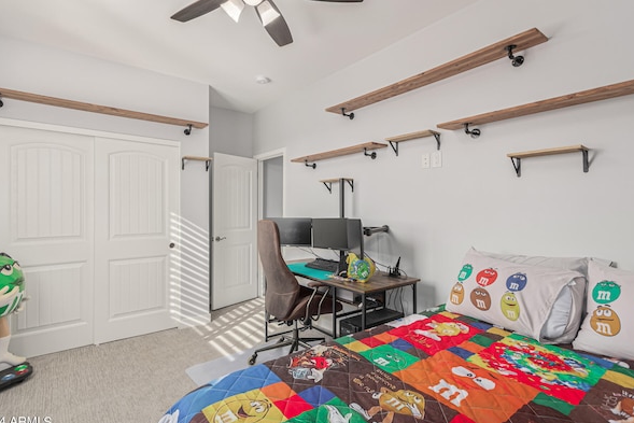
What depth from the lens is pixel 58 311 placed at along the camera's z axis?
3.03m

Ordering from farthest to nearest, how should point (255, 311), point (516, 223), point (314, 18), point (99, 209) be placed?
point (255, 311) → point (99, 209) → point (314, 18) → point (516, 223)

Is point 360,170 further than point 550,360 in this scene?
Yes

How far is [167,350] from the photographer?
3.06 meters

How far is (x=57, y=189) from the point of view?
9.91 feet

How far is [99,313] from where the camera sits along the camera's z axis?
3.22 metres

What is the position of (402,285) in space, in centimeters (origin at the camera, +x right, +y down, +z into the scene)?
(63, 55, 247)

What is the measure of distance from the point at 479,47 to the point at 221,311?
387cm

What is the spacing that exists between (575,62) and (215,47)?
2.66 m

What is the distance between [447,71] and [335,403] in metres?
2.22

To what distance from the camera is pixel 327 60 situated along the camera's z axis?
3220 millimetres

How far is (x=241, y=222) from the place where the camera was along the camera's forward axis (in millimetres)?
4594

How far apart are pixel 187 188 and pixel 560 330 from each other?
3.47m

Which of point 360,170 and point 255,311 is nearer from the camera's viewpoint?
point 360,170

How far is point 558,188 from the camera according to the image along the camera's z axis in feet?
6.41

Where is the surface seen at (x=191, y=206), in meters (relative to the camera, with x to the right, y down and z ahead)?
(-1.41, -0.06, 3.76)

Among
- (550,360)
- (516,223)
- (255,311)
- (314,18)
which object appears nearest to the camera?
(550,360)

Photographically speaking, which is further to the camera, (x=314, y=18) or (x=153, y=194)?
(x=153, y=194)

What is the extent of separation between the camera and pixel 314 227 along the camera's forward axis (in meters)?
3.31

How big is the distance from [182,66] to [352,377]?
330cm

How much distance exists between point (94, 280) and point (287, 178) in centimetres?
230

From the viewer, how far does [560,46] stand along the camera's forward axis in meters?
1.94

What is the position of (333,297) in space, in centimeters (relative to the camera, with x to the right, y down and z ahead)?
(12, 66, 256)
